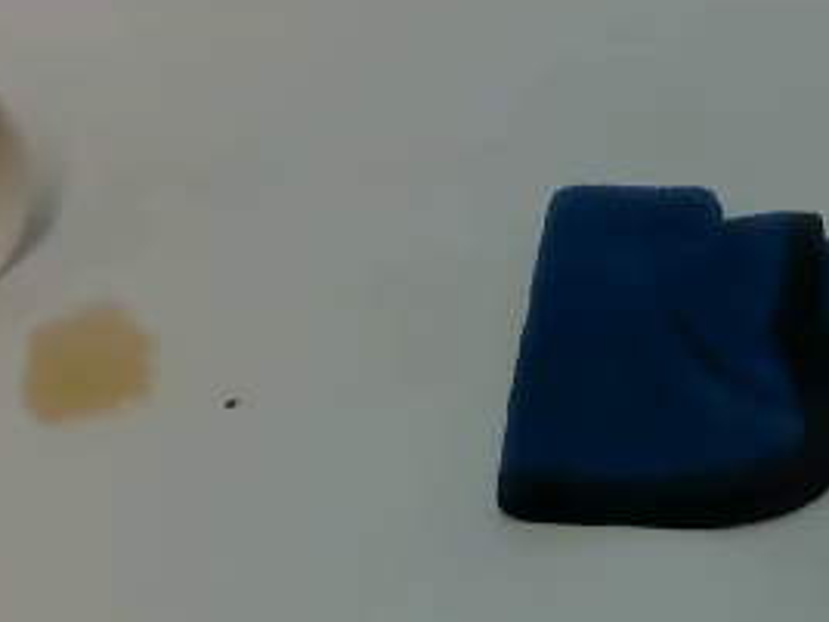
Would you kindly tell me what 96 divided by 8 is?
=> 12
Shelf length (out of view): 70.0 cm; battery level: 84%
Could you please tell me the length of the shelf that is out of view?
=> The shelf is 70.0 cm long.
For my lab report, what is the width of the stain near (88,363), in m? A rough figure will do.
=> Around 0.04 m.
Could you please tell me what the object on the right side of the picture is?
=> A folded blue cloth.
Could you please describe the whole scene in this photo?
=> A pale, greyish surface fills the view, with a folded dark blue cloth lying on the right. On the left there is a yellowish-brown patch with a tiny dark speck near it. Part of a blurry, rounded object shows at the left edge.
